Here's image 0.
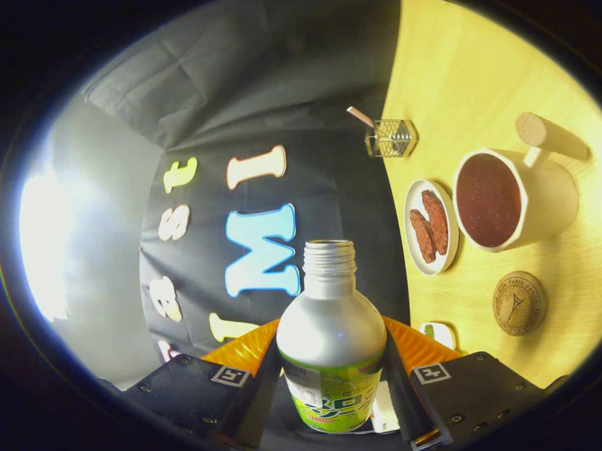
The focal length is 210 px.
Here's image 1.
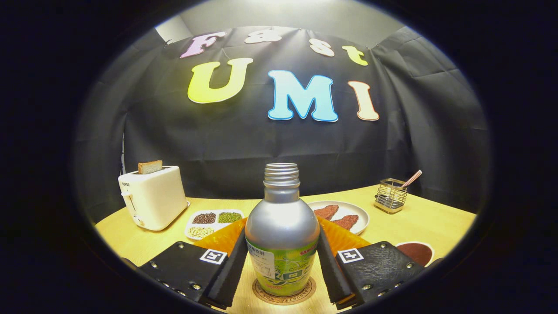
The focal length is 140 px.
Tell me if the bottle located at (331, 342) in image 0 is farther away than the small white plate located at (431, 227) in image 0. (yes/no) No.
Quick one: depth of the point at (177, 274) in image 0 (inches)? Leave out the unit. 31.0
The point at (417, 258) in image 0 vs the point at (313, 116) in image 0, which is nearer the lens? point at (417, 258) in image 0
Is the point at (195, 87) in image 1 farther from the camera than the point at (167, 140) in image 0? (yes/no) No.
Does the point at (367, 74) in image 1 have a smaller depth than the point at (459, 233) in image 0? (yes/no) No.
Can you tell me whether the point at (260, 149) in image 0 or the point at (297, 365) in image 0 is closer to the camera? point at (297, 365) in image 0
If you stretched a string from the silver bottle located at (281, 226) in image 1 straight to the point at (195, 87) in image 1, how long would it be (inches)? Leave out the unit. 26.8
